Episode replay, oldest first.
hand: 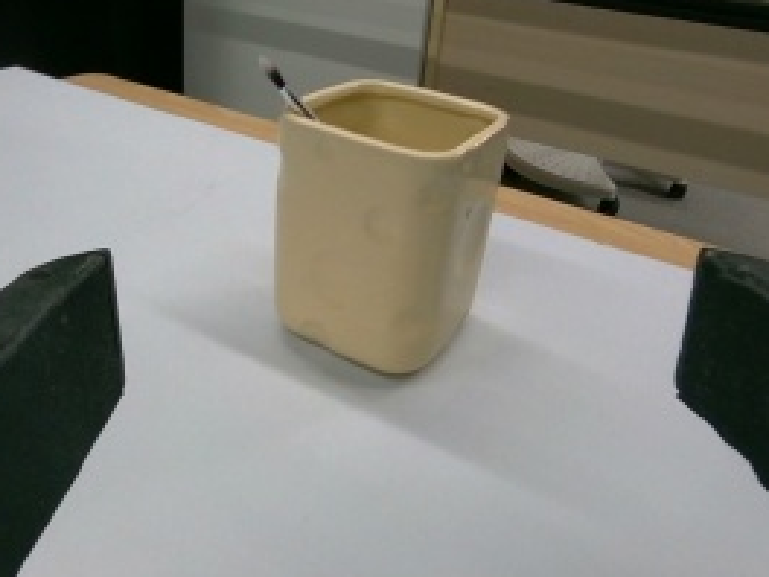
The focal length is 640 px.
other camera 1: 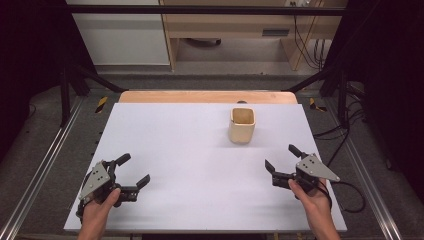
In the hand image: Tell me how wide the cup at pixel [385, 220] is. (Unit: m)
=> 0.092 metres
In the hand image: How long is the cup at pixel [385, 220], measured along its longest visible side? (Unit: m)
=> 0.132 metres
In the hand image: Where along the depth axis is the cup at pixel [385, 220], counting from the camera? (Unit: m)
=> 0.240 metres
